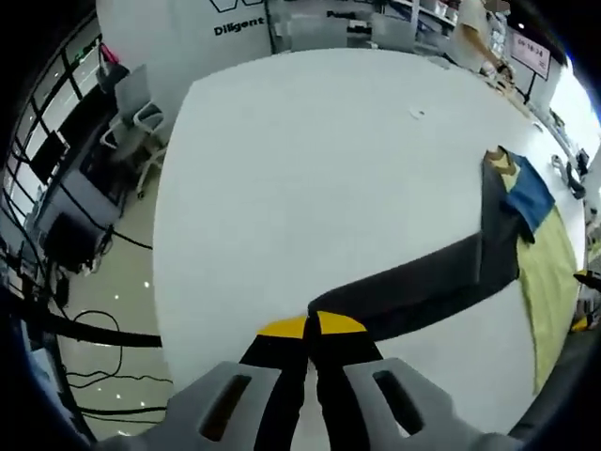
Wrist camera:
Which is farther from the spot the photo was taken from, the point at (137, 206) or the point at (223, 320)? The point at (137, 206)
Which is farther from the spot the photo was taken from, the point at (228, 117) or the point at (161, 265)? The point at (228, 117)
Which is farther from the spot the photo was taken from, the point at (277, 183) or the point at (319, 111)? The point at (319, 111)
What depth does the camera see the point at (406, 205) at? 7.8 inches
